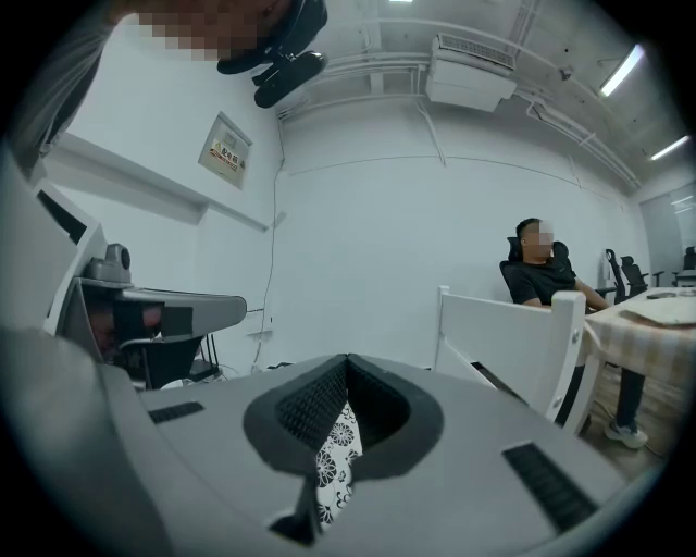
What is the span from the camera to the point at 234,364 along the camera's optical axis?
3.209 feet

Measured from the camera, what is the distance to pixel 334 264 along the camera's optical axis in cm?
140.9

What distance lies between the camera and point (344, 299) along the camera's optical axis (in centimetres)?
139.5

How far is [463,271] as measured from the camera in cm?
121.3

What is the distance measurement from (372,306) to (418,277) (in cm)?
44.6

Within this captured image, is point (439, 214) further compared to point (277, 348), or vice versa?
point (277, 348)

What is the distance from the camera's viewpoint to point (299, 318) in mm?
1465

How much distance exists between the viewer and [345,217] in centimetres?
139.3

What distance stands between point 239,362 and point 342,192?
1660 mm

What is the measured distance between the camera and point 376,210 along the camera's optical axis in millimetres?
1343

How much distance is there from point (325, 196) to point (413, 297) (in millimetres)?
1196

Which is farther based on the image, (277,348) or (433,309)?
(277,348)

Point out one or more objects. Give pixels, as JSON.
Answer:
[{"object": "person", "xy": [541, 277]}, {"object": "cushion", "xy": [332, 462]}]

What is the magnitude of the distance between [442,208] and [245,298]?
180.0cm

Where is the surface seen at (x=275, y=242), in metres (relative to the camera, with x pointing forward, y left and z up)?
(1.514, 0.697, 0.365)

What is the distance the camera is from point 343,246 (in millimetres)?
1396

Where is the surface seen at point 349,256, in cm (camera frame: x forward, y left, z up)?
(138.7, -2.4, 19.7)
